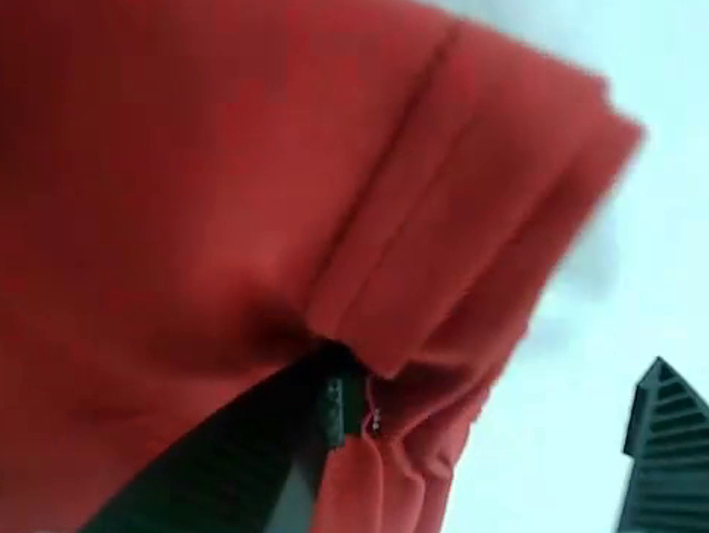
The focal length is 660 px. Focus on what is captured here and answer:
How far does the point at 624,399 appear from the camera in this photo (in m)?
0.139

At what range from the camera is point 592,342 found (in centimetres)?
13.1

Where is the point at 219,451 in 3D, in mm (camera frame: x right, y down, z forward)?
(-20, 27, 98)

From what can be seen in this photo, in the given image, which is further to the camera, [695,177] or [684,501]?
[695,177]

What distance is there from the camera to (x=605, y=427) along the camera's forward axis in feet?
0.476

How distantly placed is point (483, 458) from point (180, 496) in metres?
0.087

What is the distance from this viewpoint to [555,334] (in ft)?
0.429

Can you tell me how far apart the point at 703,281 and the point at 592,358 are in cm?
2.7

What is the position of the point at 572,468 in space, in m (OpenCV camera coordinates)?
(0.052, 0.048, 0.155)

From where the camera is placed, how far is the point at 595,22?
0.094m

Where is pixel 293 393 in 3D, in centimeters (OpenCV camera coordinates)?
(-1.0, 2.1, 11.1)

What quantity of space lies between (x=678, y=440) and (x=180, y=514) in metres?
0.071

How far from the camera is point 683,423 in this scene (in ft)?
0.324

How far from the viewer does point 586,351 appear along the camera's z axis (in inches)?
5.22

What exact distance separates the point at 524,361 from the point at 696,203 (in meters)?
0.046

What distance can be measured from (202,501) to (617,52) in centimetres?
8.6

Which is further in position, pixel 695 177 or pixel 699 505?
pixel 695 177

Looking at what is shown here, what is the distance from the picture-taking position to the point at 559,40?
97 mm

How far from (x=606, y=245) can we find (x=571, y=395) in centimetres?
3.9

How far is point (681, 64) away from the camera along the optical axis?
9.6 centimetres
